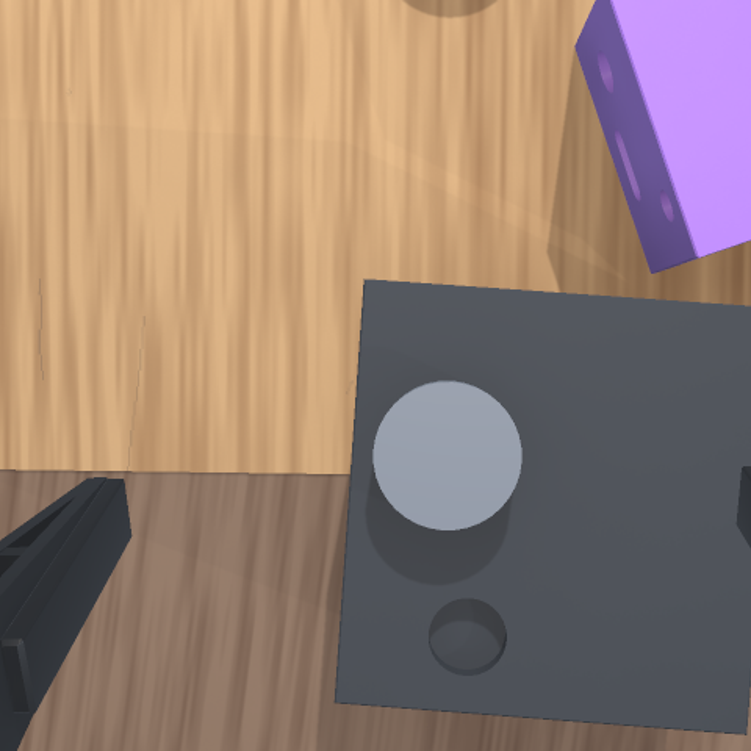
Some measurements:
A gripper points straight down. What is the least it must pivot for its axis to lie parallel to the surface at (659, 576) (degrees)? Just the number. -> 90
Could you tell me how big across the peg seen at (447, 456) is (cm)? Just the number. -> 3.5
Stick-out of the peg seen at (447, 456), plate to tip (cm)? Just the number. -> 1.1
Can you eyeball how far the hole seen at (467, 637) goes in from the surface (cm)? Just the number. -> 0.5
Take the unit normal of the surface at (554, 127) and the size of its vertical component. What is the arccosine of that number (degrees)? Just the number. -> 0
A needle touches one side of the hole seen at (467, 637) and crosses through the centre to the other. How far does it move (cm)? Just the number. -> 1.9
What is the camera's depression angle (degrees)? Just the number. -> 86
